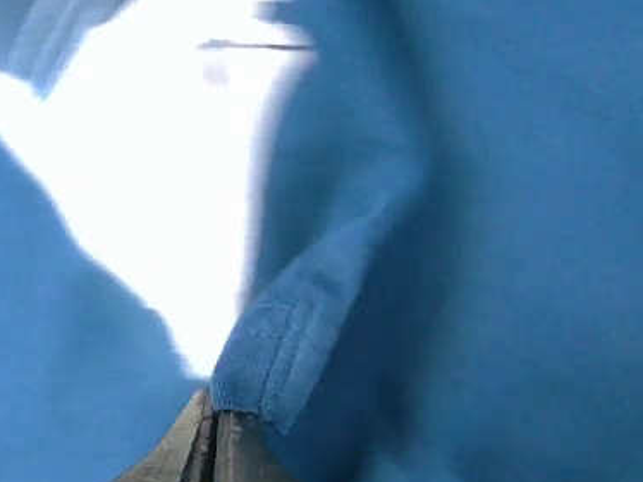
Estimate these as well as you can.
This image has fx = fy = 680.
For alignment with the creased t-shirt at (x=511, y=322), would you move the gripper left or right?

right

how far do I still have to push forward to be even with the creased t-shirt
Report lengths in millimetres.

12

